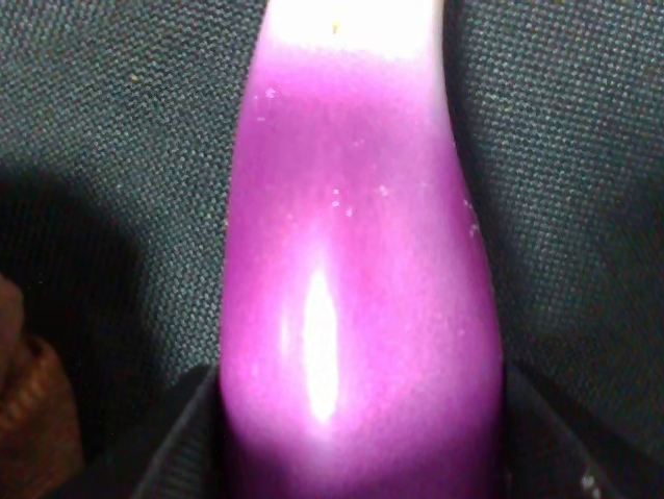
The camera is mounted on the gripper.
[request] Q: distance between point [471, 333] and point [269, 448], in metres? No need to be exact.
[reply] I'd say 0.04 m.
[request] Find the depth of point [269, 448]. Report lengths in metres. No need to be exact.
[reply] It's 0.10 m away.
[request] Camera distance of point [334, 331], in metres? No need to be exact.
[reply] It's roughly 0.09 m from the lens.
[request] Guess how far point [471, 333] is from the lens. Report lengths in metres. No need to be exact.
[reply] Approximately 0.10 m.
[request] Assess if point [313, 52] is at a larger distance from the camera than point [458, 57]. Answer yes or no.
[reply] No
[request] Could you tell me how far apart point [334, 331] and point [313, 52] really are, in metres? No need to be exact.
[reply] Around 0.05 m.
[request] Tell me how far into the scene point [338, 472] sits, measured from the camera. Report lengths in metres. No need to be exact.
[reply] Estimated at 0.09 m.
